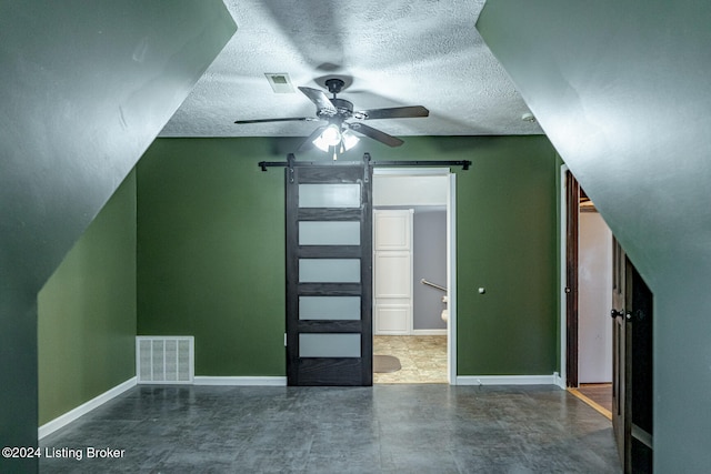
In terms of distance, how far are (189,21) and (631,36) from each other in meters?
1.67

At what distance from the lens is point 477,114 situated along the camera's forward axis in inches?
150

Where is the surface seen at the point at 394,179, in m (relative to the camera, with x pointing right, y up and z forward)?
(0.63, 0.92, 6.87)

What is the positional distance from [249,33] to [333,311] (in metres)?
2.81

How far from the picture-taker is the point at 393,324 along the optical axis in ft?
23.4

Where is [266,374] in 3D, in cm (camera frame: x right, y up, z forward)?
(-91, -141, 441)

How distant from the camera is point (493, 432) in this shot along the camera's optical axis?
3213 millimetres

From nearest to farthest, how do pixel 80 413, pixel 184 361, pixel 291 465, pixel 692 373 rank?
pixel 692 373 → pixel 291 465 → pixel 80 413 → pixel 184 361

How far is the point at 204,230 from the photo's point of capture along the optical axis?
448cm

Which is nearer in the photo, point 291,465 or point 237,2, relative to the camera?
point 237,2

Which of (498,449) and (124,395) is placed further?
(124,395)

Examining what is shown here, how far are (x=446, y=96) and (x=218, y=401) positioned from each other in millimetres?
3281

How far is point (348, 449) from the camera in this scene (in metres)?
2.93

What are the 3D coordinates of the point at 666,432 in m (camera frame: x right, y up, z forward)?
(0.94, -0.59, 1.31)

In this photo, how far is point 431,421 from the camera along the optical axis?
135 inches

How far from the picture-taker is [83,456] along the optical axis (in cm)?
285

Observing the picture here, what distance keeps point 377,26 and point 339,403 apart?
3.05m

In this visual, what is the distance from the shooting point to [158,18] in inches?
64.4

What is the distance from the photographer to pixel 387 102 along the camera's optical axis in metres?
3.49

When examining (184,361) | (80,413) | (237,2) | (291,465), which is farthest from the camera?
(184,361)

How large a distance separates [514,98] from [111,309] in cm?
401

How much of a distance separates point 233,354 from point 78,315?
1.46 m
